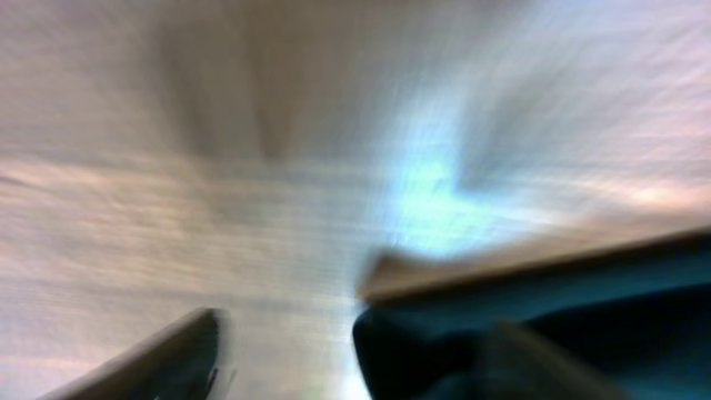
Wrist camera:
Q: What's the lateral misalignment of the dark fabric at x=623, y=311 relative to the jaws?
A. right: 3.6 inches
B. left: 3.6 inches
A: A
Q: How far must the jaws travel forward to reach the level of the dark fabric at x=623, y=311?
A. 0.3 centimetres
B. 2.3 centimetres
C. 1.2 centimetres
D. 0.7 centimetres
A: B
